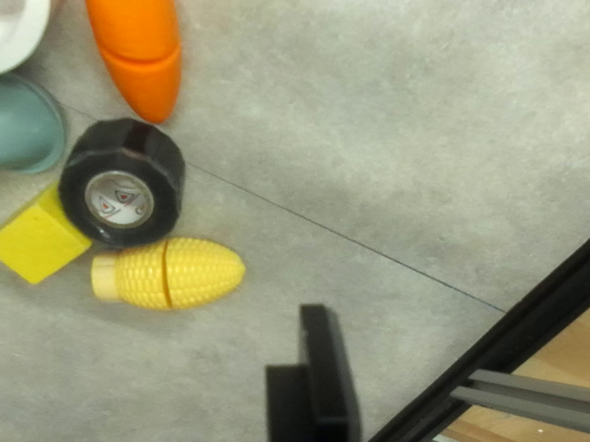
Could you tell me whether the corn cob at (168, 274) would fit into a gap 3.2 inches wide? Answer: yes
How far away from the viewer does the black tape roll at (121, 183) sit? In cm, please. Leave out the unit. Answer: 33
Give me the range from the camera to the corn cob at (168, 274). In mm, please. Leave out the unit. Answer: 362
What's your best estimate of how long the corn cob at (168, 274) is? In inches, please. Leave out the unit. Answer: 3
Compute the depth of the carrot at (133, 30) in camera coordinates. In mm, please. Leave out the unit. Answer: 279
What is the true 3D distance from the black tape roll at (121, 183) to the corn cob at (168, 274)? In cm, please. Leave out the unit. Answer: 5
